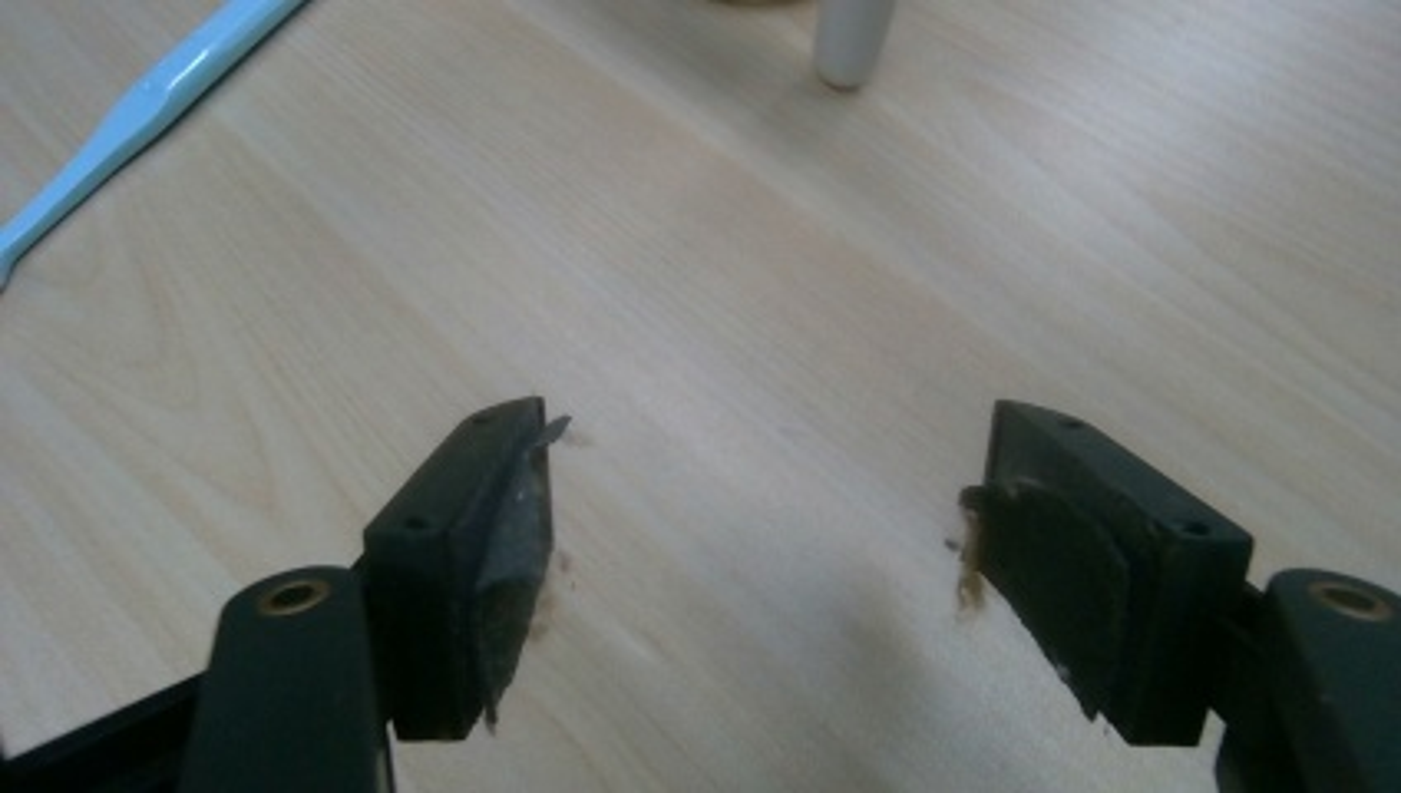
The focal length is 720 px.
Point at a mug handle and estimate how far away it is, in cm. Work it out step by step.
Pixel: (854, 44)
Edges: (814, 46), (880, 46)
Size in pixels = 880 - 814 = 66 px
Real size ≈ 1.6 cm
Distance from the camera = focal length * real size / size in pixels = 720 * 1.6 / 66 = 17.5 cm
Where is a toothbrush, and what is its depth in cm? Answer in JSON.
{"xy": [150, 97], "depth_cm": 18.1}
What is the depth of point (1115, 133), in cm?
18.2
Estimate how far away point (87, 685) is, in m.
0.126
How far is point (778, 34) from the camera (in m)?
0.197
